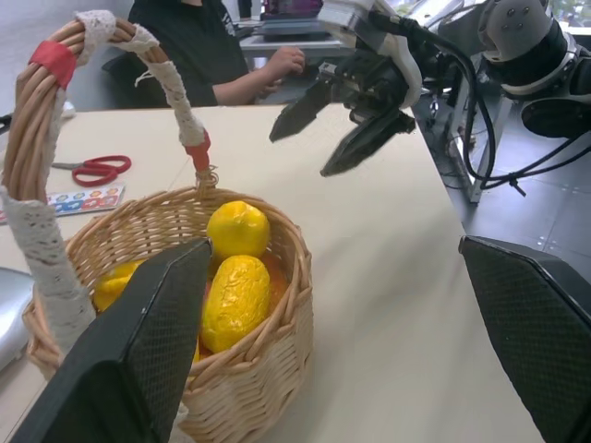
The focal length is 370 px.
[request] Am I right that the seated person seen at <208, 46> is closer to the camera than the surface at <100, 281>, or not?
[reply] no
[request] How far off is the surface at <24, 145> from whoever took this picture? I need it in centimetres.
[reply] 13.8
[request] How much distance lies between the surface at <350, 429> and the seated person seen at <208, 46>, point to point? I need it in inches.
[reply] 39.4
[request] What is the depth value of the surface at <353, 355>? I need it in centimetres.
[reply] 31.1
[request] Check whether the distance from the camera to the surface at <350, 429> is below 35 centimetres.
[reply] yes
